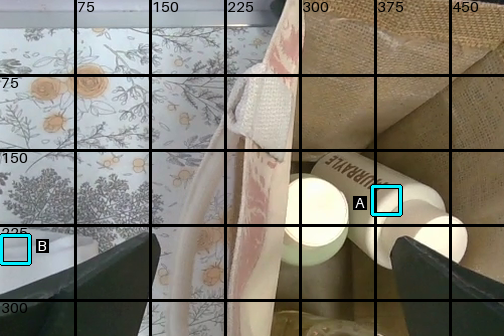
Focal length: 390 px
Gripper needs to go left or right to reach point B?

left

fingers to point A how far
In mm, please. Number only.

154

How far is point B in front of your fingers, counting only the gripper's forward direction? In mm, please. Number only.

103

